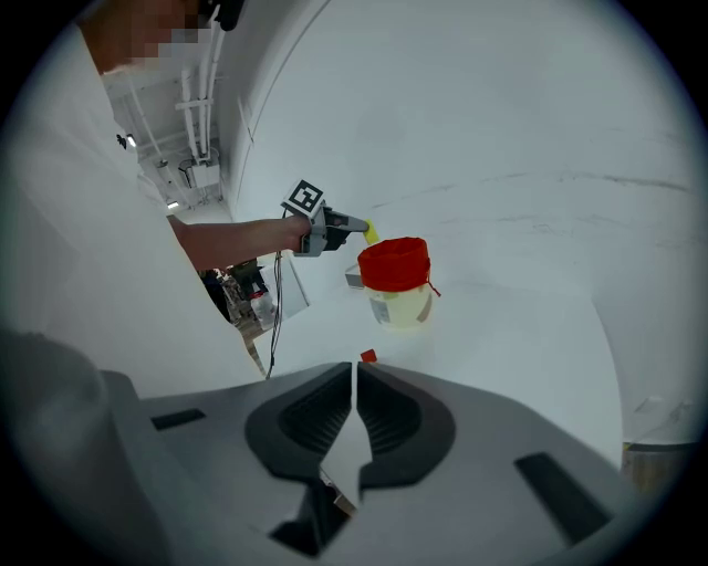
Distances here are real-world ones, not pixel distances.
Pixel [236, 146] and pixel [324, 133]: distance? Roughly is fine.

207 cm

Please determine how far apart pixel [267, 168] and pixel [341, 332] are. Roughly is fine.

153 cm

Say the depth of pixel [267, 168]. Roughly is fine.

120 cm

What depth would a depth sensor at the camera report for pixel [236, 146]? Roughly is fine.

159 cm

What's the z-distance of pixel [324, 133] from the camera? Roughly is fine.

62 cm

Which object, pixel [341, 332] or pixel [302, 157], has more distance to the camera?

pixel [302, 157]

